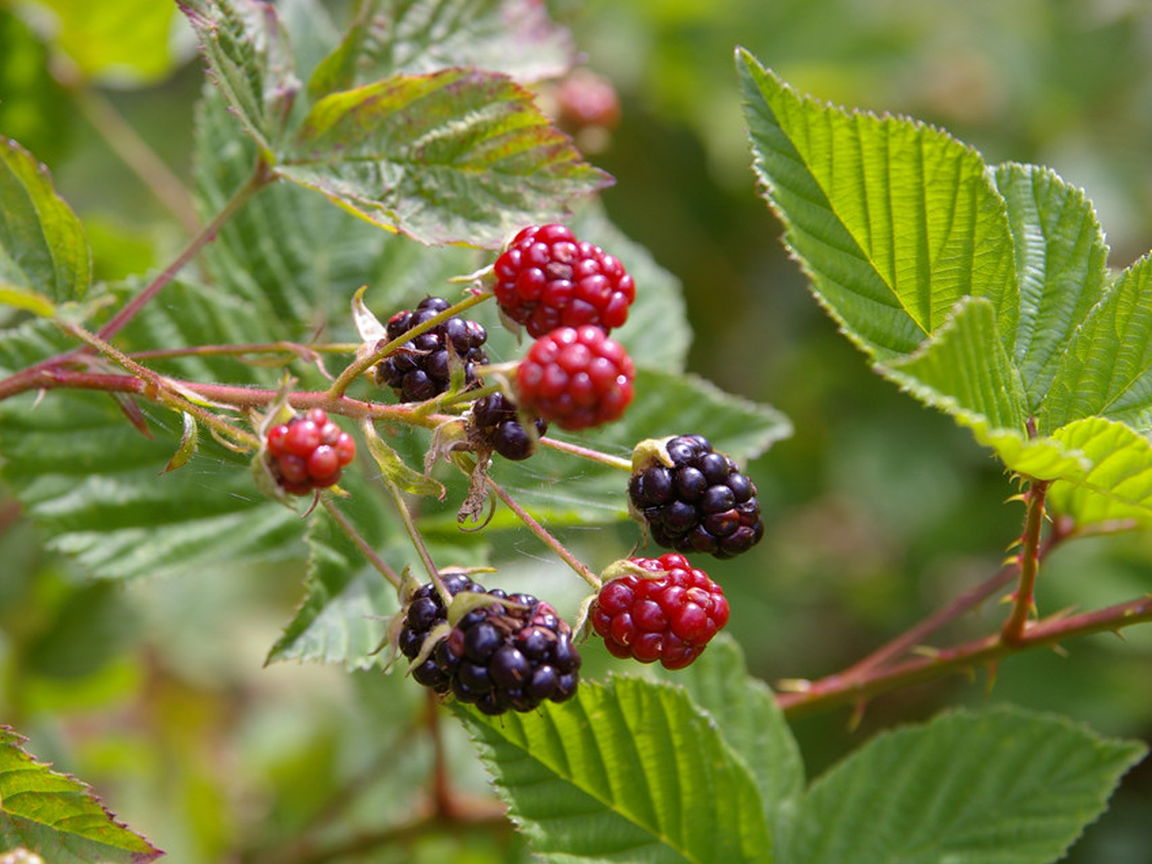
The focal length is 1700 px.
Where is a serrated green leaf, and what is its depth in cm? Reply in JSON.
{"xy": [441, 157], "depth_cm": 24.9}
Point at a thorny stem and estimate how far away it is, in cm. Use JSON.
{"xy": [189, 251], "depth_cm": 24.6}
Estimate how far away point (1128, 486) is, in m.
0.22
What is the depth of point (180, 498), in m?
0.28
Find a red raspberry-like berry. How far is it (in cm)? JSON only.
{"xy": [660, 612], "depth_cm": 22.3}
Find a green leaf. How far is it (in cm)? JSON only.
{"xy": [619, 440], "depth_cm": 28.6}
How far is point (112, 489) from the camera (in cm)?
28.1
